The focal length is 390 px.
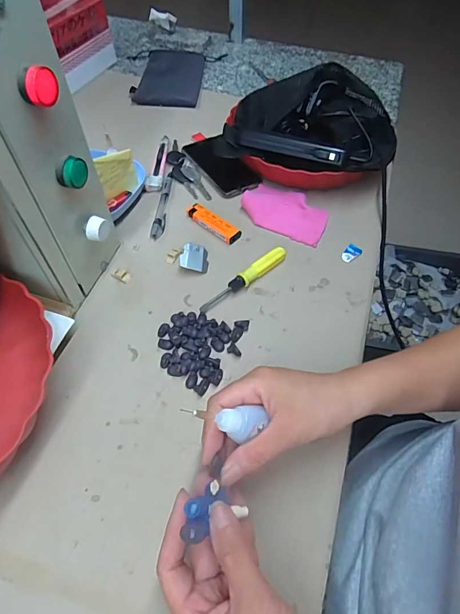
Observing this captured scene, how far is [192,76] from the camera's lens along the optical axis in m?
0.770

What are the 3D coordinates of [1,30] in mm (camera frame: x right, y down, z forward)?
(-155, -189, 261)

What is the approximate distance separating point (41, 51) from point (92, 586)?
404mm

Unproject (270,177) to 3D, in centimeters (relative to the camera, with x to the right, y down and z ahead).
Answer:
(6.0, -19.1, 55.4)

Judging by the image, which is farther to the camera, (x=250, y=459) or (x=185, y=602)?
(x=250, y=459)

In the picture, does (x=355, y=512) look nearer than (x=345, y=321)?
Yes

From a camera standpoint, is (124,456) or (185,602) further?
(124,456)

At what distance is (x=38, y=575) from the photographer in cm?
31.1

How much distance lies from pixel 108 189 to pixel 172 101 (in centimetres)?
29.1

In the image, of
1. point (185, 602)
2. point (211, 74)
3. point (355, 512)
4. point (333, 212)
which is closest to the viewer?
point (185, 602)

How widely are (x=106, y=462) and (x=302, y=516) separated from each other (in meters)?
0.172

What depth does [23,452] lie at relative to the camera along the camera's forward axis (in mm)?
359

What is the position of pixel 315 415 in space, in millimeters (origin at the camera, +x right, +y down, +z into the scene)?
(68, 84, 306)

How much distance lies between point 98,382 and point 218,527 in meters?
0.190

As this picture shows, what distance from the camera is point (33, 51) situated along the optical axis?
288 mm

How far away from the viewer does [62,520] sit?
330 mm

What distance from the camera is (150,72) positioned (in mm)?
769

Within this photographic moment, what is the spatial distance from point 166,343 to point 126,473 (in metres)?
0.125

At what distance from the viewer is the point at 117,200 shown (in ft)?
1.748

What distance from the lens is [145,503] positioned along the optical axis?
1.099 feet

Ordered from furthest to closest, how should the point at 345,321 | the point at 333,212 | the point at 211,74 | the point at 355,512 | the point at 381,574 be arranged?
the point at 211,74 > the point at 333,212 > the point at 345,321 > the point at 355,512 > the point at 381,574

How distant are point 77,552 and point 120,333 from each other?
0.194 metres

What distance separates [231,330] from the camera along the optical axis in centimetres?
42.2
